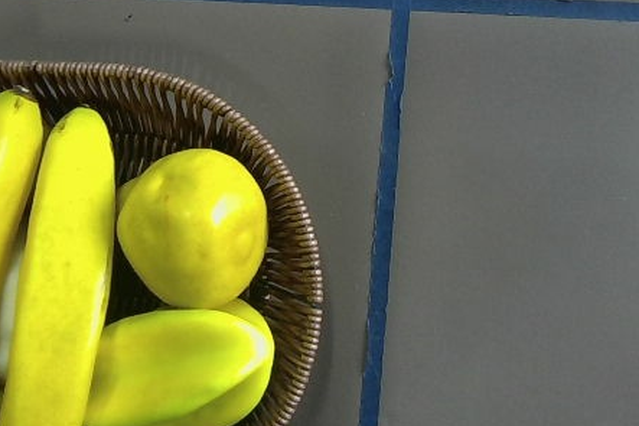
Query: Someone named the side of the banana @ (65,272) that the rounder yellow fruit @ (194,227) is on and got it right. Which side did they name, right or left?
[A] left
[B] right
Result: [B] right
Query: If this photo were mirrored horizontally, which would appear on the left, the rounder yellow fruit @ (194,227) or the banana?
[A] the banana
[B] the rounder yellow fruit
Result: [B] the rounder yellow fruit
